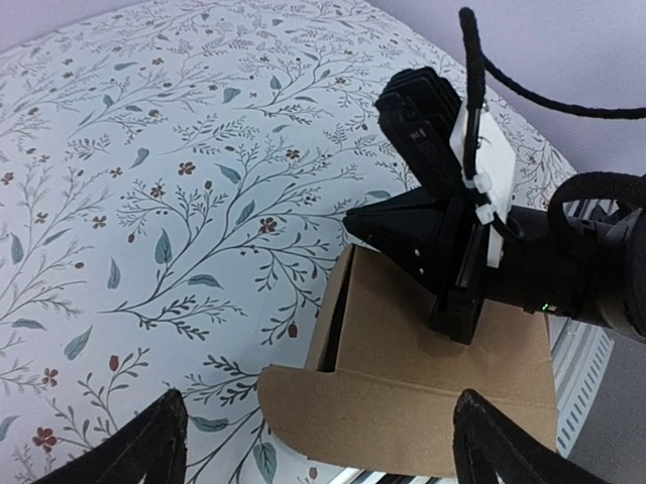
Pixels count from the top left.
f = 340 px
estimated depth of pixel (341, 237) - 12 inches
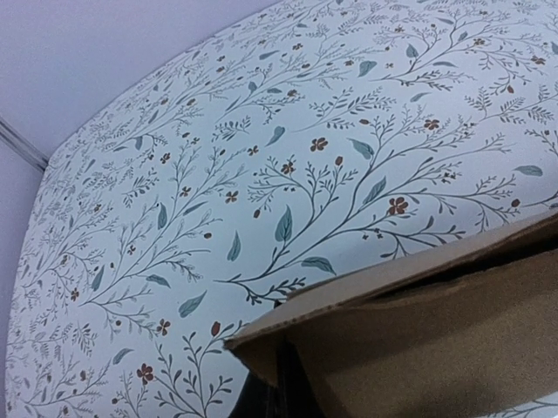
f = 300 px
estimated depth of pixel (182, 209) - 11 inches
